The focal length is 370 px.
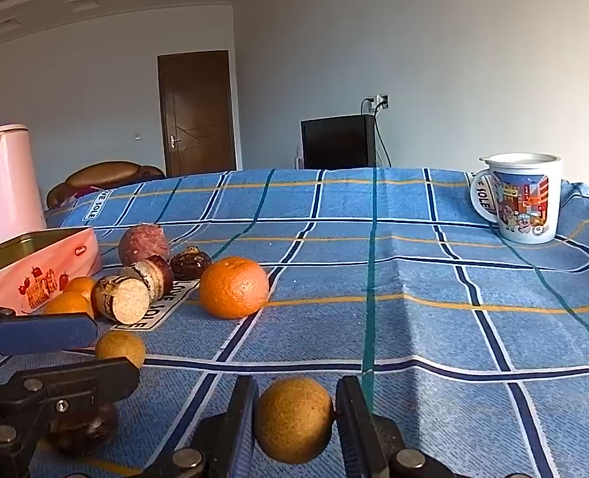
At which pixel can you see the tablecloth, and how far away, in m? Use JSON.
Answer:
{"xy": [502, 334], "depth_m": 0.196}

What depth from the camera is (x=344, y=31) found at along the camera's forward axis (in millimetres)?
1990

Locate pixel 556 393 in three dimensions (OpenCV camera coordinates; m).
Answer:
(0.130, 0.070, 0.138)

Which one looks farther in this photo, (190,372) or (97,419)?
(190,372)

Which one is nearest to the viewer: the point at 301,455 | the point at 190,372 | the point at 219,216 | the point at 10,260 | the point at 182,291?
the point at 301,455

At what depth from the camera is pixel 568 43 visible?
2.629 ft

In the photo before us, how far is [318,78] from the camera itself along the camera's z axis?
2.407 m

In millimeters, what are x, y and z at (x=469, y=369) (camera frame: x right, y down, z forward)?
(90, 64, 168)

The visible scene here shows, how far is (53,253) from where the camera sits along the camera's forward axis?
0.979 ft

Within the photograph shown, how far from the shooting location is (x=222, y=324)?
23.5cm

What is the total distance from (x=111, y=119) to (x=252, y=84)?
5.568 ft

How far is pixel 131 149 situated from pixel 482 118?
12.840 ft

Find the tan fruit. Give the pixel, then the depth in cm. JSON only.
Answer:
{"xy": [293, 420], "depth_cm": 9.2}

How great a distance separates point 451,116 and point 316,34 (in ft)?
4.520

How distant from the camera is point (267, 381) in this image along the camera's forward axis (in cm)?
16.8

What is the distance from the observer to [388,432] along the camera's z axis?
80 millimetres

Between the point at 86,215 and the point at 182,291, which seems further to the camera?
the point at 86,215

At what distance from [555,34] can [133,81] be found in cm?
427.6

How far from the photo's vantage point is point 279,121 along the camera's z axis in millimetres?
3224
